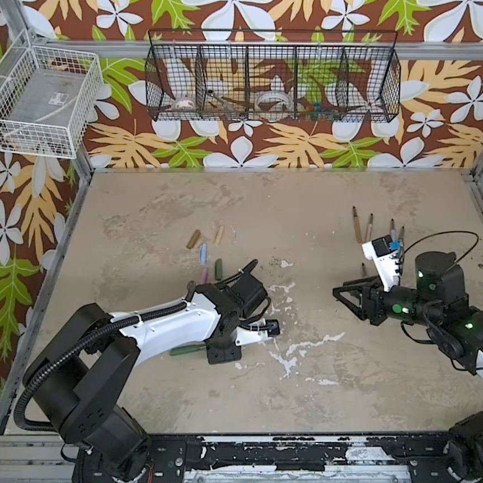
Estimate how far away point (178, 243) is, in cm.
106.8
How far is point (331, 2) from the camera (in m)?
0.878
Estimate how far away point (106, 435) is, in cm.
56.0
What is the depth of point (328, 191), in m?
1.191
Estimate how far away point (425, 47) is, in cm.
94.7
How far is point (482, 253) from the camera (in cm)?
105.0
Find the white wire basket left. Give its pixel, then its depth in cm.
(44, 100), 87.3 cm
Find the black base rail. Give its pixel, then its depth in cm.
(202, 458), 76.3 cm
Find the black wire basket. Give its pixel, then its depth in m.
(273, 76), 1.008 m
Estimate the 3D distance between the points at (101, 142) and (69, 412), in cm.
89.4
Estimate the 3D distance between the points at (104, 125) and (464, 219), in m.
1.029
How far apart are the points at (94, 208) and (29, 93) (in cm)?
36.6
